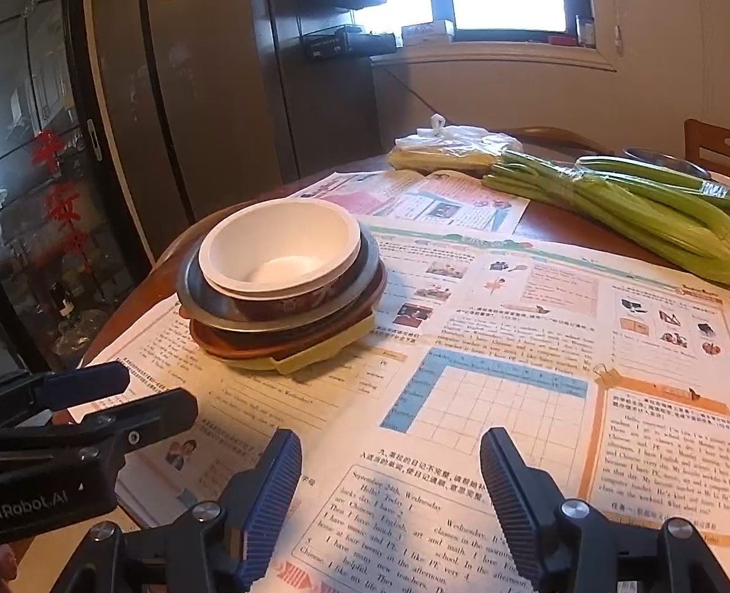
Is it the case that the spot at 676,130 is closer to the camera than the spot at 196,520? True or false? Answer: False
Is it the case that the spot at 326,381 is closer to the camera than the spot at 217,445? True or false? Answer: False
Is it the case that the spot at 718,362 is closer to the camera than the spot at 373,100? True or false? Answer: True
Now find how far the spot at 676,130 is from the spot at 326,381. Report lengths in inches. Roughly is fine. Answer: About 58 inches
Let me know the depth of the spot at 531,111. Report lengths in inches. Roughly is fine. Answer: About 46 inches
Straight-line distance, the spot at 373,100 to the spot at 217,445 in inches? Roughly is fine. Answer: About 57 inches
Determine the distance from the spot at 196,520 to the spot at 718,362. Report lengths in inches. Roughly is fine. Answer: About 13 inches
